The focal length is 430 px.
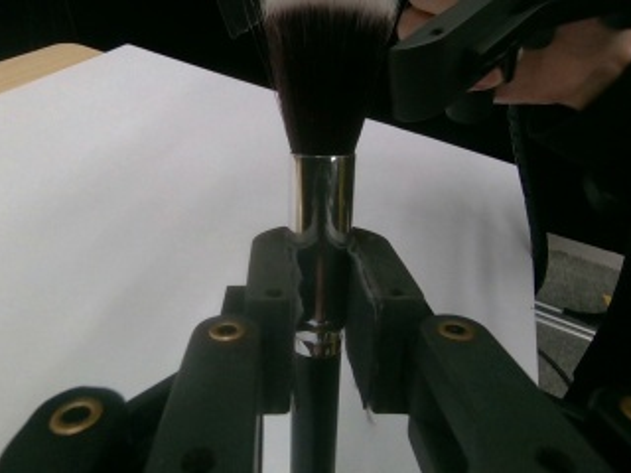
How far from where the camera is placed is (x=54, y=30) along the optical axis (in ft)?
3.982

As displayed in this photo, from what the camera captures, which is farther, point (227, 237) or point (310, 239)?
point (227, 237)

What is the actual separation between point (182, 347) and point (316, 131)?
181 mm

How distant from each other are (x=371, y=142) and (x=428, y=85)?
33.3 centimetres

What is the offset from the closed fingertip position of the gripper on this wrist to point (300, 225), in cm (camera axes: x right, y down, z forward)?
(-0.2, -1.0, -2.5)

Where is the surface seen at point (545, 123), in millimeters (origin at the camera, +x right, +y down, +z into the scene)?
(148, -73, 290)

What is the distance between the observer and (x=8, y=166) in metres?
0.307

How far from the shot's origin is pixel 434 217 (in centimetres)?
36.5

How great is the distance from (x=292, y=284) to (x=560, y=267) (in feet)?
5.253

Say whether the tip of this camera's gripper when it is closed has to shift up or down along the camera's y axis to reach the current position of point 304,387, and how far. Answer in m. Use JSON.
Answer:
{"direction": "down", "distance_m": 0.026}

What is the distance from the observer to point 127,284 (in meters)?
0.250

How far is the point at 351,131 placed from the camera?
8.5 cm

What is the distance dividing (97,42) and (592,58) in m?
1.389

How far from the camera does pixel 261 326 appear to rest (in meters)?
0.074

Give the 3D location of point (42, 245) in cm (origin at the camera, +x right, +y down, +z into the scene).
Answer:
(-17.4, 0.6, 25.8)

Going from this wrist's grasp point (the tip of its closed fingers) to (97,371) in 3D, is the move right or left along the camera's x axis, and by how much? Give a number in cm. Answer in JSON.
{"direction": "left", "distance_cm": 10.9}

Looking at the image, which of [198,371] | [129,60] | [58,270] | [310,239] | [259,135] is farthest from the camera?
[129,60]

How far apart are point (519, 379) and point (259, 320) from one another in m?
0.040

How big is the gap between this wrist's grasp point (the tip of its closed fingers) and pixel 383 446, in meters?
0.141

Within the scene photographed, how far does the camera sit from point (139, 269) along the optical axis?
0.854 feet

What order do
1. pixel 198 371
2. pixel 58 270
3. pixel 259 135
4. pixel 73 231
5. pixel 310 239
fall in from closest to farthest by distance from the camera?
pixel 198 371 → pixel 310 239 → pixel 58 270 → pixel 73 231 → pixel 259 135

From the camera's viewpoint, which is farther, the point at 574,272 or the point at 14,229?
the point at 574,272

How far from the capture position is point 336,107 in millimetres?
80

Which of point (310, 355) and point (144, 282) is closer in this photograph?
point (310, 355)

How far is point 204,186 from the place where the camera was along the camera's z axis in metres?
0.336

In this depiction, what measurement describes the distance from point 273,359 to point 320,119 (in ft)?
0.147

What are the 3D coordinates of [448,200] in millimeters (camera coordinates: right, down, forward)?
(117, -32, 390)
